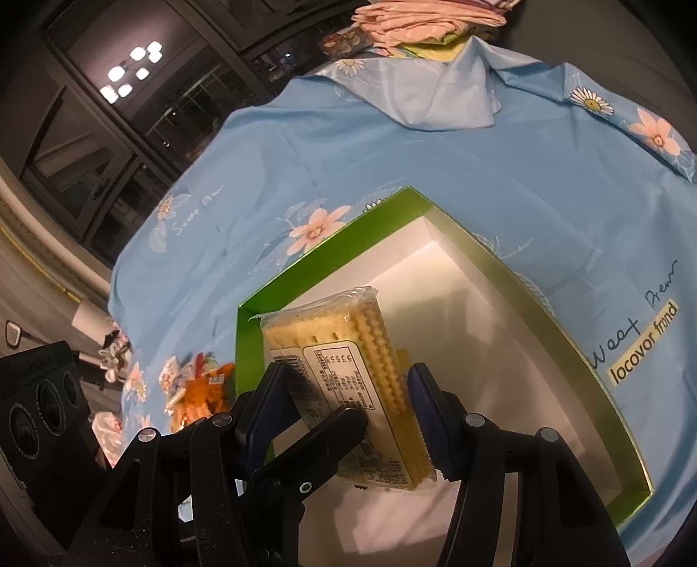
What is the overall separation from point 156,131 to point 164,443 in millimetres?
1375

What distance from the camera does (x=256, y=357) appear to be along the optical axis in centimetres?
22.7

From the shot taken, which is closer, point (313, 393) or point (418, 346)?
point (313, 393)

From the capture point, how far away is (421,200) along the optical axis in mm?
203

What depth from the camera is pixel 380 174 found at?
15.07 inches

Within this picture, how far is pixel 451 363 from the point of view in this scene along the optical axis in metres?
0.183

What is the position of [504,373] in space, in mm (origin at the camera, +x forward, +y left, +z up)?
(157, -108, -51)

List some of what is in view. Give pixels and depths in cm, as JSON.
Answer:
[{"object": "tablecloth", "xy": [391, 152], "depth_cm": 40.9}, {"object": "green box", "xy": [501, 270], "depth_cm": 13.0}]

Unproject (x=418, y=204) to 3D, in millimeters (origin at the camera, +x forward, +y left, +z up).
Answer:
(216, -62, 81)

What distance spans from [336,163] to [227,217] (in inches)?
10.44

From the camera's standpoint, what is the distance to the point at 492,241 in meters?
0.228

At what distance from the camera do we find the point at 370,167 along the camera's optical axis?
1.345 ft

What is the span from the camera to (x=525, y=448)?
6.1 cm

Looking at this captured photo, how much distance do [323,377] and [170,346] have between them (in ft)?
1.664

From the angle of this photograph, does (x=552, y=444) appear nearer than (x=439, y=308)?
Yes

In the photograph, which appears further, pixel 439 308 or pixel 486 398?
pixel 439 308

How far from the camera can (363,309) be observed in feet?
0.319

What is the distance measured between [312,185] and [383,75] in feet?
0.901
